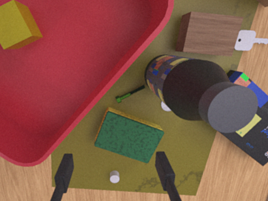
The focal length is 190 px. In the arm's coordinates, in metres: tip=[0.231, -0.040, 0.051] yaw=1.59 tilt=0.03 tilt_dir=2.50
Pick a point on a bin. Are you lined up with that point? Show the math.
Bin: pixel (43, 70)
Where the gripper would land: (111, 105)
Gap right in the picture ≈ -0.091 m
Gap up in the picture ≈ 0.052 m
Picture right, in the arm's axes = (cos(yaw), sin(yaw)) = (cos(1.59), sin(1.59)) = (-0.019, 1.000)
Picture up, in the arm's axes = (-sin(yaw), cos(yaw)) = (-1.000, -0.019)
Move = gap right * picture right + gap up * picture up = -0.091 * (-0.019, 1.000) + 0.052 * (-1.000, -0.019) = (-0.050, -0.092) m
Goal = tip + move = (0.231, -0.040) + (-0.050, -0.092) = (0.181, -0.132) m
Distance to move = sqrt((-0.050)^2 + (-0.092)^2) = 0.105 m
Lined up (within 0.02 m)? 0.105 >= 0.02, so no
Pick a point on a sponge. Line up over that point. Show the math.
Sponge: pixel (128, 135)
Where the gripper would land: (111, 105)
Gap right in the picture ≈ 0.022 m
Gap up in the picture ≈ -0.037 m
Picture right, in the arm's axes = (cos(yaw), sin(yaw)) = (cos(1.59), sin(1.59)) = (-0.019, 1.000)
Picture up, in the arm's axes = (-sin(yaw), cos(yaw)) = (-1.000, -0.019)
Move = gap right * picture right + gap up * picture up = 0.022 * (-0.019, 1.000) + (-0.037) * (-1.000, -0.019) = (0.037, 0.023) m
Goal = tip + move = (0.231, -0.040) + (0.037, 0.023) = (0.268, -0.017) m
Distance to move = sqrt(0.037^2 + 0.023^2) = 0.044 m
Lined up to begin with (within 0.02 m)? 0.044 >= 0.02, so no
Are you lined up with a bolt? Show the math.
Bolt: pixel (128, 94)
Where the gripper would land: (111, 105)
Gap right in the picture ≈ 0.024 m
Gap up in the picture ≈ 0.018 m
Picture right, in the arm's axes = (cos(yaw), sin(yaw)) = (cos(1.59), sin(1.59)) = (-0.019, 1.000)
Picture up, in the arm's axes = (-sin(yaw), cos(yaw)) = (-1.000, -0.019)
Move = gap right * picture right + gap up * picture up = 0.024 * (-0.019, 1.000) + 0.018 * (-1.000, -0.019) = (-0.018, 0.024) m
Goal = tip + move = (0.231, -0.040) + (-0.018, 0.024) = (0.213, -0.016) m
Distance to move = sqrt((-0.018)^2 + 0.024^2) = 0.030 m
Lined up (within 0.02 m)? 0.030 >= 0.02, so no
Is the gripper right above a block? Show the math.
Block: pixel (208, 33)
Where the gripper would land: (111, 105)
Gap right in the picture ≈ 0.113 m
Gap up in the picture ≈ 0.091 m
Picture right, in the arm's axes = (cos(yaw), sin(yaw)) = (cos(1.59), sin(1.59)) = (-0.019, 1.000)
Picture up, in the arm's axes = (-sin(yaw), cos(yaw)) = (-1.000, -0.019)
Move = gap right * picture right + gap up * picture up = 0.113 * (-0.019, 1.000) + 0.091 * (-1.000, -0.019) = (-0.093, 0.111) m
Goal = tip + move = (0.231, -0.040) + (-0.093, 0.111) = (0.138, 0.071) m
Distance to move = sqrt((-0.093)^2 + 0.111^2) = 0.145 m
Lined up (within 0.02 m)? 0.145 >= 0.02, so no
